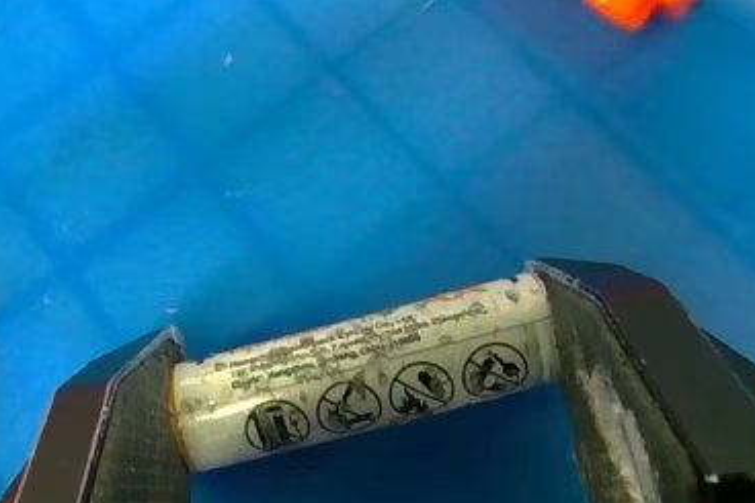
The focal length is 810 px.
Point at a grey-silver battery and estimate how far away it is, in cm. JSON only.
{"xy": [464, 347], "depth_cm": 9.5}
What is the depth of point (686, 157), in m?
0.114
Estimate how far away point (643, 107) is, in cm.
11.7
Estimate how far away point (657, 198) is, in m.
0.112
